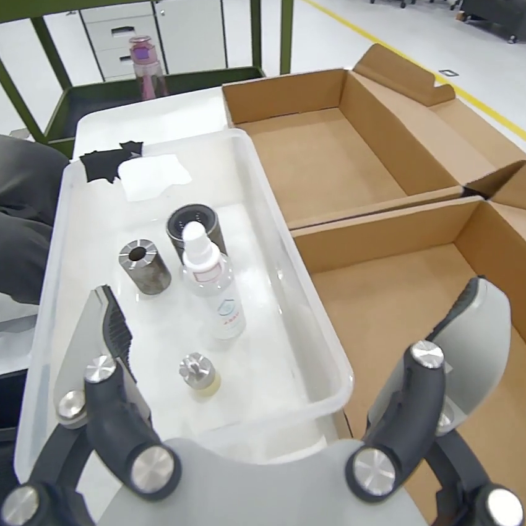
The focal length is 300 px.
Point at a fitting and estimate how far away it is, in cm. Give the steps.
Location: (198, 374)
Edge pixels: (188, 385), (211, 362)
Size in pixels = √((211 - 188)² + (385 - 362)²) = 33 px
Actual size ≈ 2.6 cm
Distance from the camera = focal length × actual size / size in pixels = 300 × 2.6 / 33 = 23.6 cm
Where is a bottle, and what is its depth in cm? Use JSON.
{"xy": [216, 290], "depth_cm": 22.4}
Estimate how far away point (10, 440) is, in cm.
50.8
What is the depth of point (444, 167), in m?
0.335
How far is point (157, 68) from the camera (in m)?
0.778
